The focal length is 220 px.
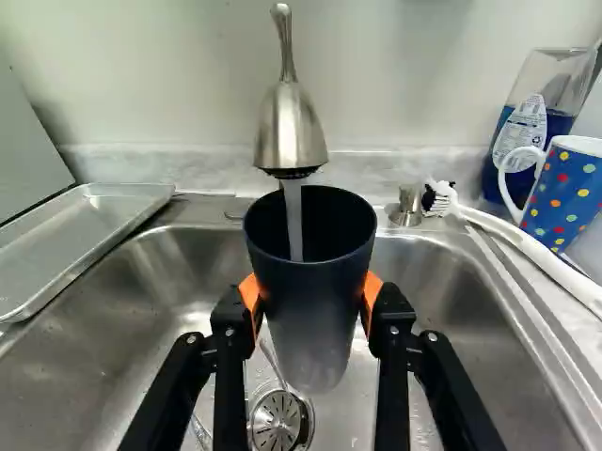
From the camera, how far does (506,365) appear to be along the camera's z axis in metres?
0.224

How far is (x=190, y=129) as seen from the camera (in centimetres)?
44.1

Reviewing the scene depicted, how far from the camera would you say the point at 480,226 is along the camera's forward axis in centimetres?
35.5

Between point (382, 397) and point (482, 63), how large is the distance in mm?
478

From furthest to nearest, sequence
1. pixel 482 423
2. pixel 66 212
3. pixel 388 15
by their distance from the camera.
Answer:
pixel 66 212 > pixel 388 15 > pixel 482 423

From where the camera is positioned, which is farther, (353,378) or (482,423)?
(353,378)

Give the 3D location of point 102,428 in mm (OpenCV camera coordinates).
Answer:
(-302, 281, 310)

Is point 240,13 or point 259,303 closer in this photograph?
point 259,303

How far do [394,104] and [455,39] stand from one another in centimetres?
11.5

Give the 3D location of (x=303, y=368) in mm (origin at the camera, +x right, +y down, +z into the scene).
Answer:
(-5, 96, 160)

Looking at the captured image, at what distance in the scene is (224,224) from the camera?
0.388m

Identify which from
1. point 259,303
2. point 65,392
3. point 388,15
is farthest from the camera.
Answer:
point 388,15

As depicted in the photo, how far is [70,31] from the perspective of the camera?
13.95 inches

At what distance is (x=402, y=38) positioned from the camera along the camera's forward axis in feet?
1.085

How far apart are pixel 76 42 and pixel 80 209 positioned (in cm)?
30.0

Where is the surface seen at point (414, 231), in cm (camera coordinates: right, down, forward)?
(16.7, -0.7, 35.5)

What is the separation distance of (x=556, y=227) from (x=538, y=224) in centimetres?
1.9

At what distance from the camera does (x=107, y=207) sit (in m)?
0.439

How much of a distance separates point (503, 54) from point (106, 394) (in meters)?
0.790

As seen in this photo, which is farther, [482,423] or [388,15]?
[388,15]

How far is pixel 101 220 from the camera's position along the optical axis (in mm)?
401

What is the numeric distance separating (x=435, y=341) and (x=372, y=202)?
34.1 centimetres

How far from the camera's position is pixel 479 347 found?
10.40 inches
